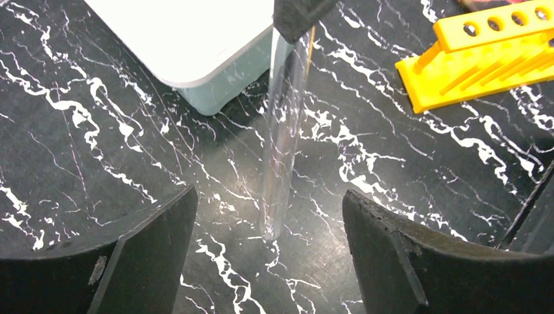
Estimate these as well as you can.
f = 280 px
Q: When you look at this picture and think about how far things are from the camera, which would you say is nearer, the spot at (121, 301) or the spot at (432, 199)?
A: Looks like the spot at (121, 301).
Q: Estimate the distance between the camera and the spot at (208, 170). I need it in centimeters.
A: Somewhere near 34.9 cm.
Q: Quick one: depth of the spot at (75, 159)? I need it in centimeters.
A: 34.0 cm, roughly.
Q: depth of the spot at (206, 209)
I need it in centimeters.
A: 33.8 cm.
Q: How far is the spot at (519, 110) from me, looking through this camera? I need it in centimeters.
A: Roughly 40.2 cm.
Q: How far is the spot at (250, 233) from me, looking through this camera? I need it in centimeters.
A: About 33.7 cm.
